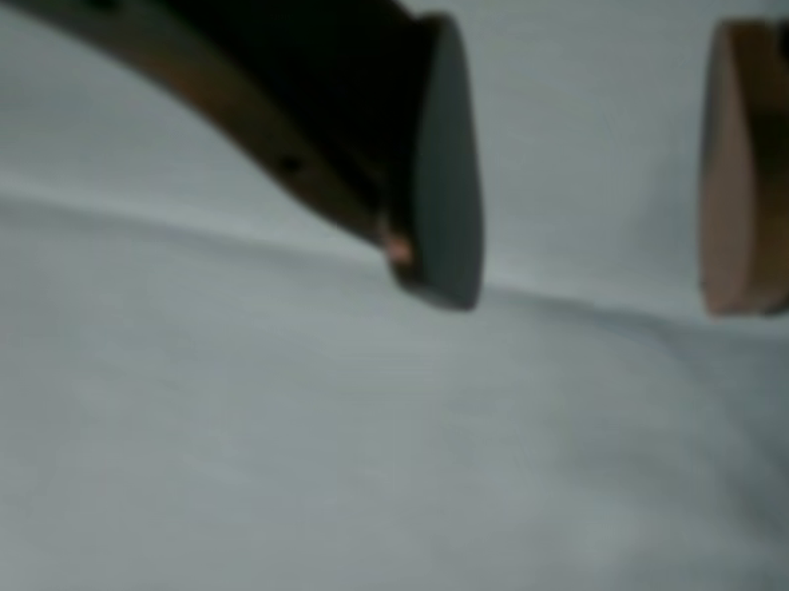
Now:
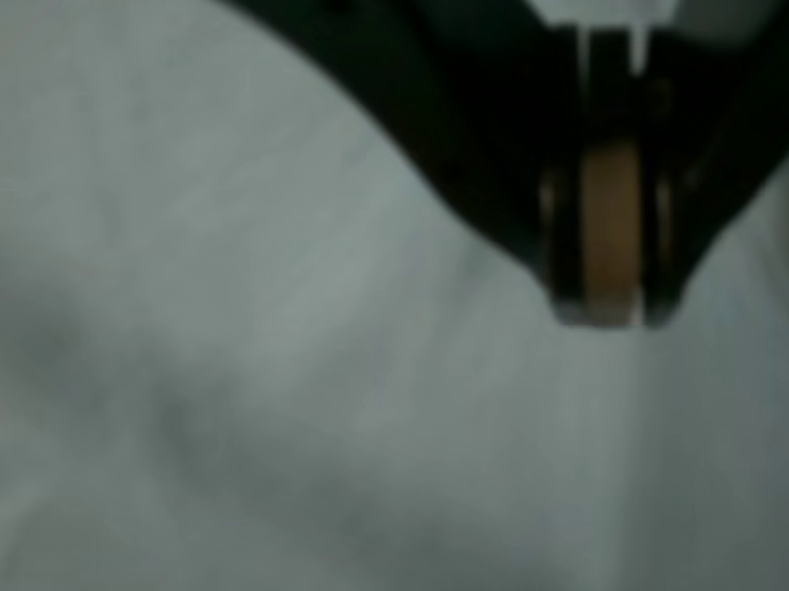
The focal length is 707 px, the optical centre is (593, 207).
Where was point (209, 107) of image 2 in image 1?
out of view
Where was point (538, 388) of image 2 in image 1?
out of view
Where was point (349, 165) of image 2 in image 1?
out of view
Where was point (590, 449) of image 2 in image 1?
out of view
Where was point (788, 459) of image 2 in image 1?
out of view
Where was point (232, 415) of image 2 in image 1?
out of view
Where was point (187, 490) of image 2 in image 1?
out of view
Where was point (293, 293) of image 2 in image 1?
out of view
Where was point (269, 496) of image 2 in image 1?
out of view
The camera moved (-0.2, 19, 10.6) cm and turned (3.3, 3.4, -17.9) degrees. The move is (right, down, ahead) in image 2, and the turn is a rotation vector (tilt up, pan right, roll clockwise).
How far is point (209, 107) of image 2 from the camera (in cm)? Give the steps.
In image 1: out of view, so can't triangulate
Estimated depth ≈ 16.6 cm
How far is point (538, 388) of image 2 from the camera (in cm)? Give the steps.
In image 1: out of view, so can't triangulate
Estimated depth ≈ 16.3 cm
